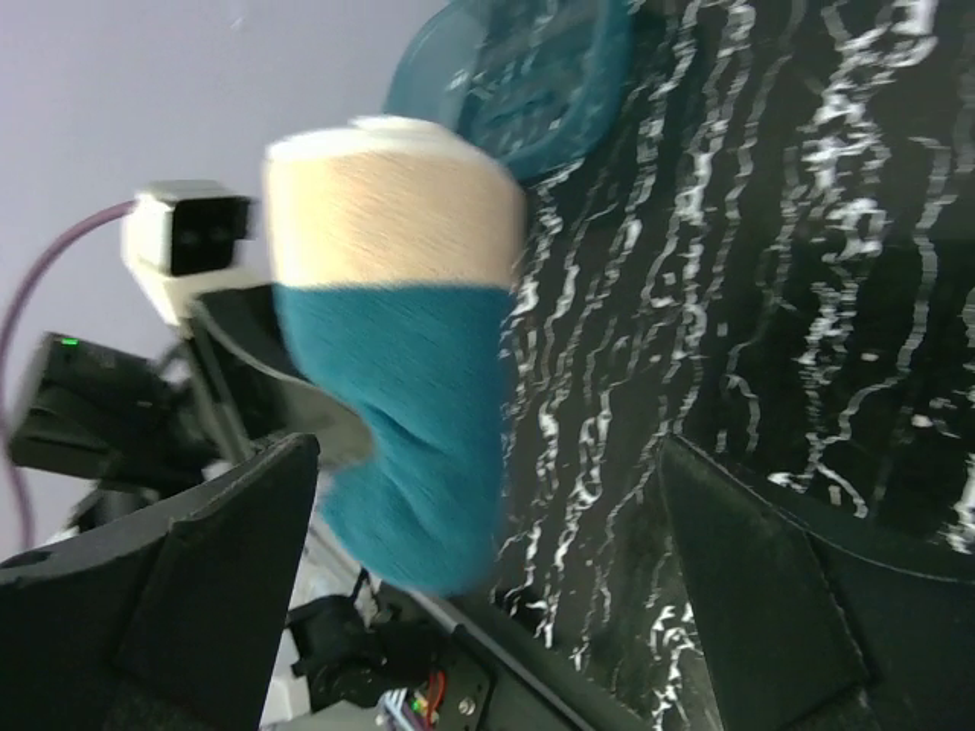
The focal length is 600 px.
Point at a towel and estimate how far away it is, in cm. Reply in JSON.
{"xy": [398, 221], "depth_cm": 20.3}
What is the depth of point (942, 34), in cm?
38.1
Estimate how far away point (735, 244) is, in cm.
45.5
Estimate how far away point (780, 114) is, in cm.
45.2
